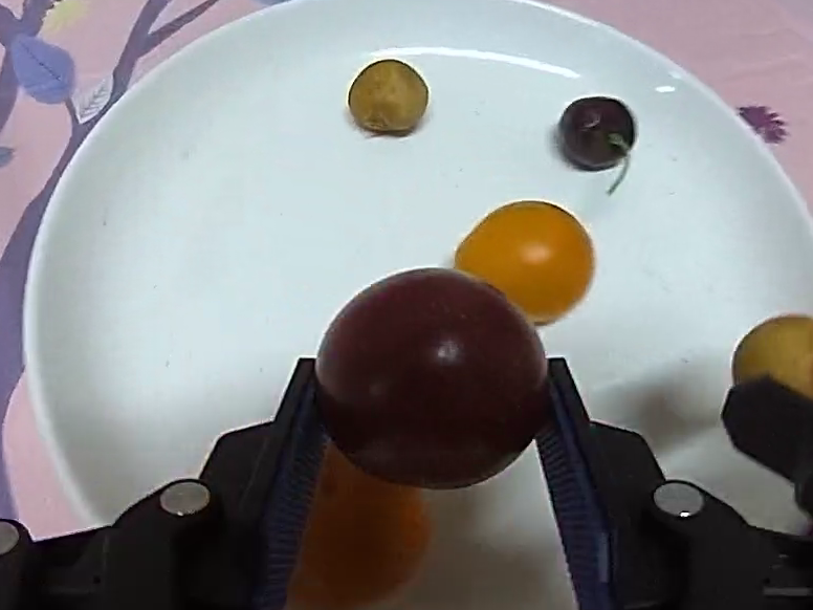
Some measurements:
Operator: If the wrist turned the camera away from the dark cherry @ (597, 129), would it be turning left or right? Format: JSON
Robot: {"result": "left"}
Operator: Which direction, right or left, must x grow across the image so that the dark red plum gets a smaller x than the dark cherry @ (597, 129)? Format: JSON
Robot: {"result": "right"}
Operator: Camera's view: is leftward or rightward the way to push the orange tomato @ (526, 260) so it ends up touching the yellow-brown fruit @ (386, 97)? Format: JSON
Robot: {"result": "leftward"}
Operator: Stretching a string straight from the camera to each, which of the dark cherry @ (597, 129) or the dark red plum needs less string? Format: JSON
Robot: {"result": "the dark red plum"}
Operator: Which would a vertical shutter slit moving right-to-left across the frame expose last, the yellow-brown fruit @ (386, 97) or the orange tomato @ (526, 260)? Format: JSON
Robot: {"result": "the yellow-brown fruit"}
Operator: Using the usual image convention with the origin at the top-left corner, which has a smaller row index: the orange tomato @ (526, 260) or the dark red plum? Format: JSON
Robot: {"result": "the orange tomato"}
